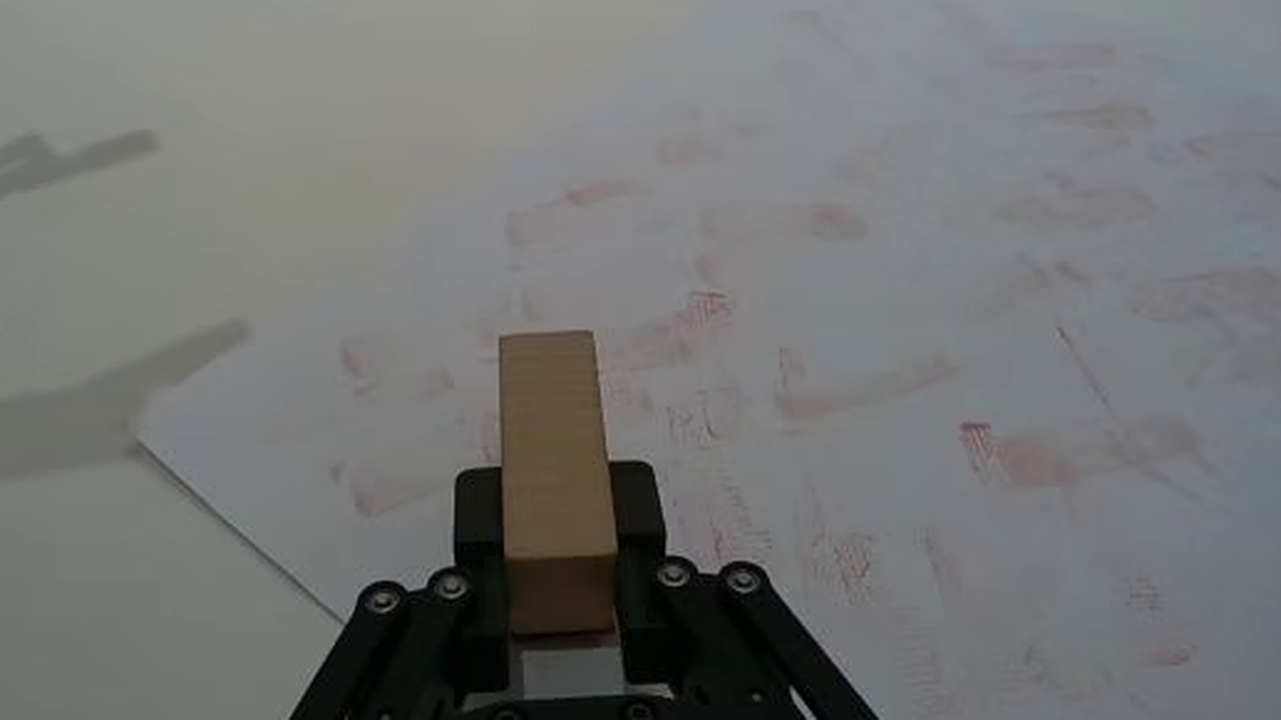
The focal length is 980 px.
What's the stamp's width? Around 18mm, I'd say.
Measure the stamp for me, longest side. It's about 52mm long.
